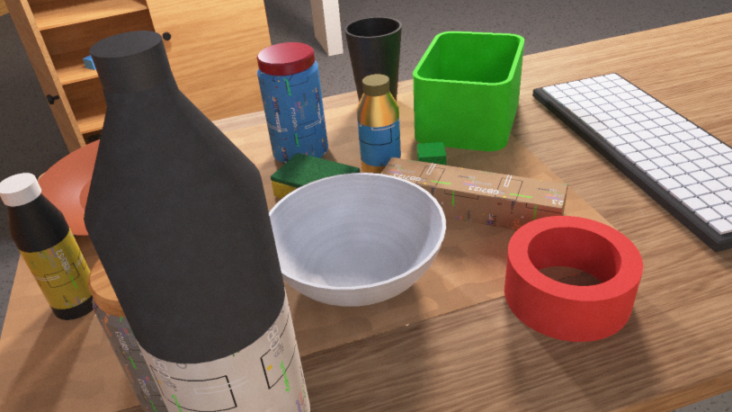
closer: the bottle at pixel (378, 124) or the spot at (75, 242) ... the spot at (75, 242)
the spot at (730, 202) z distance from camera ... 600 mm
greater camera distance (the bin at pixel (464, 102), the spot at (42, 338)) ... the bin at pixel (464, 102)
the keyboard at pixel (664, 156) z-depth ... 678 mm
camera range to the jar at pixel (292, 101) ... 686 mm
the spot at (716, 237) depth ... 565 mm
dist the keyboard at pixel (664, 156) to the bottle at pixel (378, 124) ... 326 mm
